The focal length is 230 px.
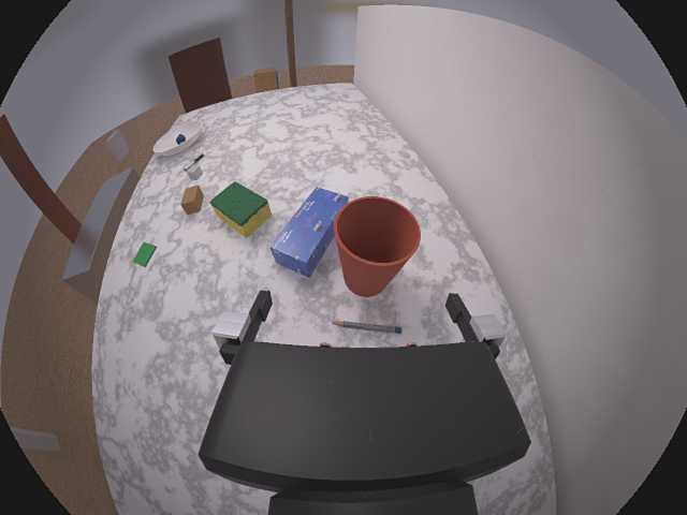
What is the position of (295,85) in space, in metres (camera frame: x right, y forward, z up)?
(-0.424, 1.648, 1.529)

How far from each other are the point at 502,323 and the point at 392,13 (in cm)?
75.8

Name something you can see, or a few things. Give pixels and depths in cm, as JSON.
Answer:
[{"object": "sponge", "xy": [242, 208], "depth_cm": 33.9}, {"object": "bowl", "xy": [172, 135], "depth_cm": 52.5}, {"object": "tile", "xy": [144, 254], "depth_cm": 32.6}, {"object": "cup", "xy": [376, 241], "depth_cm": 30.9}, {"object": "pencil", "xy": [368, 326], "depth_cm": 28.2}, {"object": "block", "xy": [192, 200], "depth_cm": 36.0}]

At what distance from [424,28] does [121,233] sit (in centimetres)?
79.9

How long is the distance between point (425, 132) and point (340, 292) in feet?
1.33

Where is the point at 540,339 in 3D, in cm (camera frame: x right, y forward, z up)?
(29.8, 24.8, -12.4)

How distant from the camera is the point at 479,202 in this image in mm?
353

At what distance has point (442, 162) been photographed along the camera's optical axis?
1.403 feet

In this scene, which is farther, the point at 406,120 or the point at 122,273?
the point at 406,120

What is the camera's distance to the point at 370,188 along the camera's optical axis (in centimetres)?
42.3

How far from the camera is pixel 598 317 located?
0.15 meters

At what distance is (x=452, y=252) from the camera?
354 millimetres

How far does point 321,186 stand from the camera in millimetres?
421

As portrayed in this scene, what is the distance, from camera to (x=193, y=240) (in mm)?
350

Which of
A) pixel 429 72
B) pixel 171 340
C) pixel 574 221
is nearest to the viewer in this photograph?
pixel 574 221

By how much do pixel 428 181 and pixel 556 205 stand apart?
0.27 meters

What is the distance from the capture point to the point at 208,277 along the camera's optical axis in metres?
0.32

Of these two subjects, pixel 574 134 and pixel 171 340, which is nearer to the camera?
pixel 574 134
